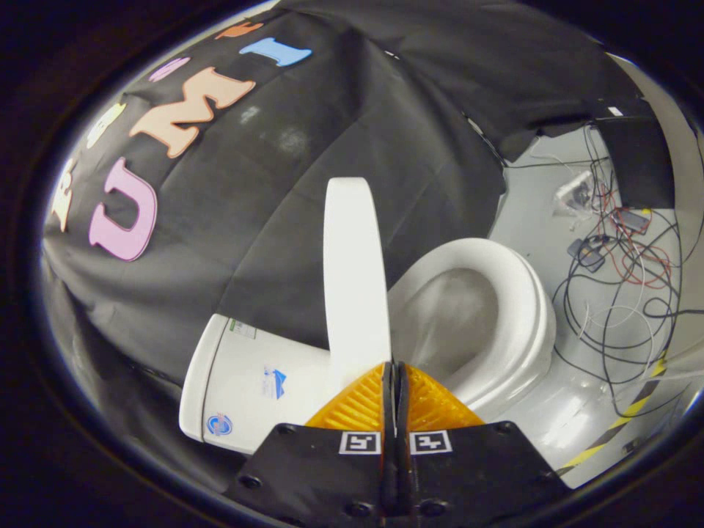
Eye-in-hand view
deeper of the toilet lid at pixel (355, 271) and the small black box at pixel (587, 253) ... small black box
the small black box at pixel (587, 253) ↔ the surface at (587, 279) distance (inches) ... 3.8
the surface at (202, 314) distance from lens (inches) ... 23.8
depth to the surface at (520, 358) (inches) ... 8.4
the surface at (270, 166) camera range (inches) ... 24.3
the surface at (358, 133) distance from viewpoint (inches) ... 27.2
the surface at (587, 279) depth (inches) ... 16.3
